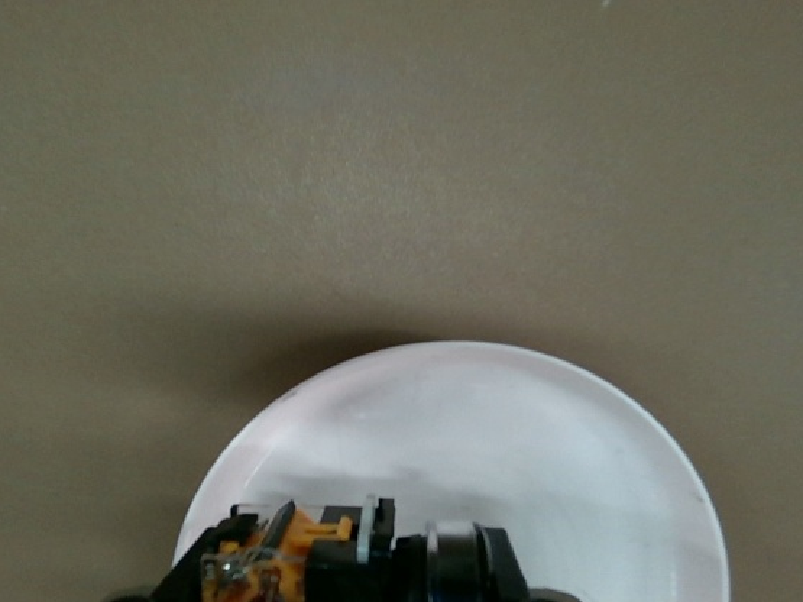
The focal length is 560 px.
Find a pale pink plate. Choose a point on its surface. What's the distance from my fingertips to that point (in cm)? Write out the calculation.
Where the fingertips would meet: pixel (358, 553), depth ≈ 16.4 cm
Pale pink plate: pixel (508, 434), depth ≈ 19.1 cm
Forward = object depth − fingertip depth = 19.1 − 16.4 = 2.7 cm
Right of the fingertips ≈ 4.9 cm
Down from the fingertips ≈ -3.1 cm
Total distance = √(forward² + right² + down²) = √(2.7² + 4.9² + (-3.1)²) = 6.4 cm
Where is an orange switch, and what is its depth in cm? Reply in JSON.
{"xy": [320, 586], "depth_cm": 12.4}
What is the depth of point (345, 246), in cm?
18.5
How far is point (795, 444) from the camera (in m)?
0.197
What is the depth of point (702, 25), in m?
0.177
